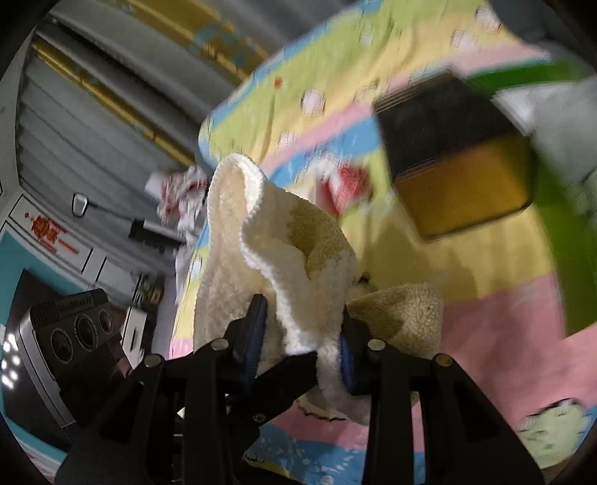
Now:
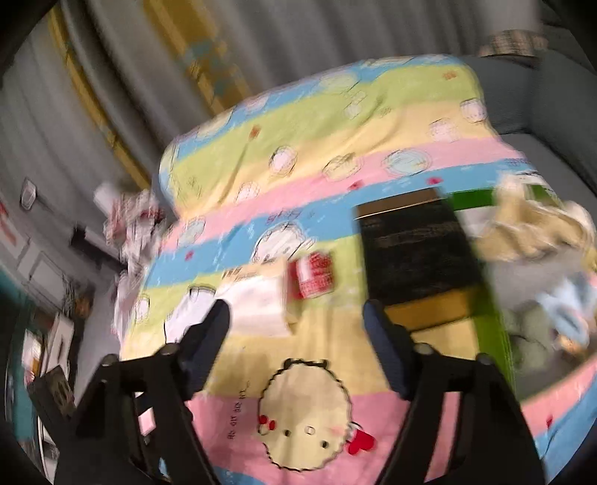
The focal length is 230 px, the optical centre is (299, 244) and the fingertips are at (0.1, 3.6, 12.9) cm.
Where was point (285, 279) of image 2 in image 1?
[316, 190]
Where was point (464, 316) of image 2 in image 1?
[522, 205]
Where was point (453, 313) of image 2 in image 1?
[508, 204]
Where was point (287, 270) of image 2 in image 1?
[318, 184]
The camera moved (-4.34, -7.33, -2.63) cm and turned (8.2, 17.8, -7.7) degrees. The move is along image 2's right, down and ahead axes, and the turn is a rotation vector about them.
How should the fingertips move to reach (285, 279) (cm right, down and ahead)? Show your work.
Same point in image 1: (316, 190)
Lens distortion: small
Without the rotation = (316, 190) rotated by (-8.2, -17.8, 7.7) degrees = (249, 221)
Parallax in y = 221 - 279 = -58 px
Pixels from centre = 221 - 244 = -23 px
Depth = (focal length · move down - pixels from centre · move ahead) / parallax = (230 · (-7.33) - (-23) · (-2.63)) / (-58) = (-1685.9 - 60.49) / (-58) = -1746.39 / (-58) = 30.1 cm
Right of the camera = (x - centre x) · depth / focal length = (285 - 299) · 30.1 / 230 = -1.8 cm
Down from the camera = (y - centre y) · depth / focal length = (279 - 244) · 30.1 / 230 = 4.6 cm
Offset = (right, down, depth) - fingertips = (-1.8, 4.6, 30.1) - (0.1, 3.6, 12.9) = (-1.9, 1.0, 17.2) cm
Between the fingers? no
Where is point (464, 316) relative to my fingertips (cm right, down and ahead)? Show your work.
Same point in image 1: (522, 205)
Lens distortion: too large to triangulate
Depth by eye ≈ 21.2 cm
Right of the camera ≈ 19.6 cm
Down from the camera ≈ 8.5 cm
Offset = (right, down, depth) - fingertips = (19.6, 8.5, 21.2) - (0.1, 3.6, 12.9) = (19.5, 4.9, 8.3) cm
Between the fingers? no
